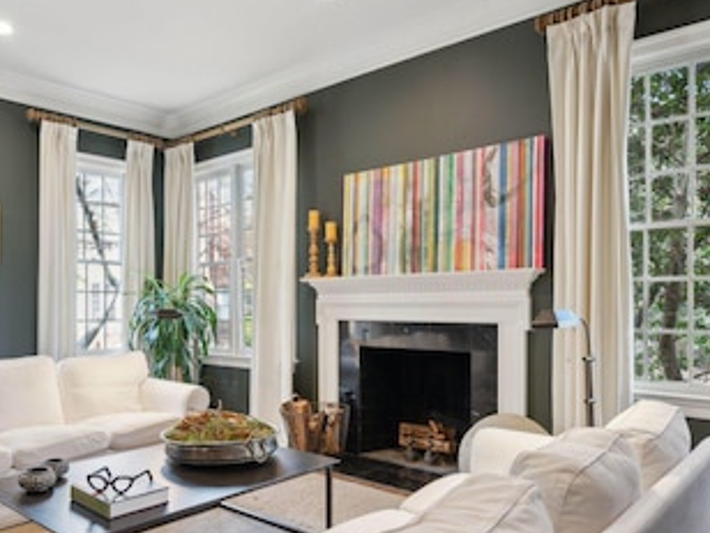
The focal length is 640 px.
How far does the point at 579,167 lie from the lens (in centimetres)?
362

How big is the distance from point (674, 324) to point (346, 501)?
1.95m

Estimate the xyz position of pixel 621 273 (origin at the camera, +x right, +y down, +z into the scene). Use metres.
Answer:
(1.30, 0.05, 3.47)

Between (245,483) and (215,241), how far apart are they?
11.5 feet

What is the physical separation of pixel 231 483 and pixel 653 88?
2986mm

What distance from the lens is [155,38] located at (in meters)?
4.25

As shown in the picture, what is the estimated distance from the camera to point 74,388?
382cm

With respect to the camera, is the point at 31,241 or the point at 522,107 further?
the point at 31,241

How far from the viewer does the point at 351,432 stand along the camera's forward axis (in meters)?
4.57

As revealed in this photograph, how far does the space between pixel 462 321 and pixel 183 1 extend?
255 centimetres

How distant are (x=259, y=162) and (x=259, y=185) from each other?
0.18m

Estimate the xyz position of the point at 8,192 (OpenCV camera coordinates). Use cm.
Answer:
(-275, -59, 477)

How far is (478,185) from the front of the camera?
4077 mm

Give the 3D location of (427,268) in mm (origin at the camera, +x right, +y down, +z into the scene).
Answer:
(428, 27, 4239)

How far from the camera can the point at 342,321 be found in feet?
15.3

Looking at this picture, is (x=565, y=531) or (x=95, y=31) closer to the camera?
(x=565, y=531)

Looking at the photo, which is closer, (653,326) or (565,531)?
(565,531)

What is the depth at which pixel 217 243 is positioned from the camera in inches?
223

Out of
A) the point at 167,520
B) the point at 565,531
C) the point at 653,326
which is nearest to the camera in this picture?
the point at 565,531

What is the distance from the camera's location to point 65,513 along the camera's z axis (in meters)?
2.07

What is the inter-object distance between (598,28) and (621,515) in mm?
2879

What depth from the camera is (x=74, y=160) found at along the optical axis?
5.11 metres

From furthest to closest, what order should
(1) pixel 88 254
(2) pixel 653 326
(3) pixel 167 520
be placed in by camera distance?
(1) pixel 88 254 > (2) pixel 653 326 > (3) pixel 167 520
